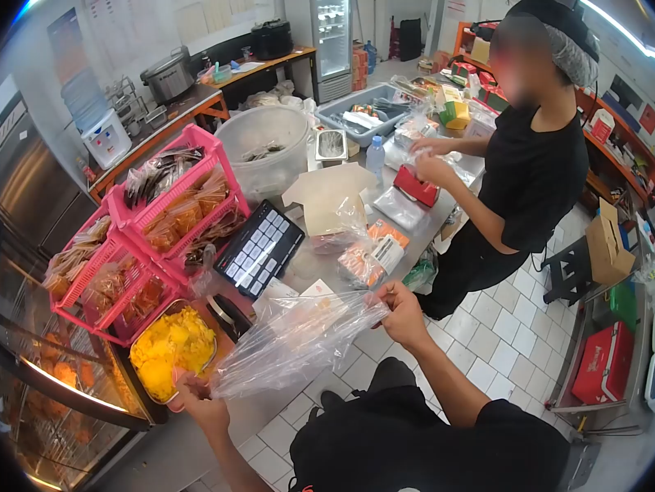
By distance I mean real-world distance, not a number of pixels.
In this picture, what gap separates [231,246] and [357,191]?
40.2cm

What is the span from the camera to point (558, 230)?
5.554ft

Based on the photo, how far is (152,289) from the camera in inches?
25.42

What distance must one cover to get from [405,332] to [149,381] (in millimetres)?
668

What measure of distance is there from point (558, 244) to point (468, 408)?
7.965ft

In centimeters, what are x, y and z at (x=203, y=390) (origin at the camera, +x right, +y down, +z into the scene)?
(-24.3, 28.2, 39.0)

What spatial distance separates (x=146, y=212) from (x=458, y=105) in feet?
4.36

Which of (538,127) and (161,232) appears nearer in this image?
(538,127)

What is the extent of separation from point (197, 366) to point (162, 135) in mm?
1590

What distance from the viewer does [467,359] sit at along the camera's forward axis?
124.7 cm

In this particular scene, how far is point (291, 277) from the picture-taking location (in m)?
0.71

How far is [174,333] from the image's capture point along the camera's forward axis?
0.54 m

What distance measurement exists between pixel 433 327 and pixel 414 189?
3.254 ft

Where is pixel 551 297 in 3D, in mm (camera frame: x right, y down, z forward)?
(1738, 416, 1350)

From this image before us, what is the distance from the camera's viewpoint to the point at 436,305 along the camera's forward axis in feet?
4.00

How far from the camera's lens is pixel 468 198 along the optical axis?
507 millimetres

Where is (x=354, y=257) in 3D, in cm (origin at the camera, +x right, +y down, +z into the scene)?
(6.9, 2.9, 64.3)

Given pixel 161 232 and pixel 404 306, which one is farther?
pixel 161 232

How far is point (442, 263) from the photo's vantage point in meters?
1.10

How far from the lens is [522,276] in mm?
1501
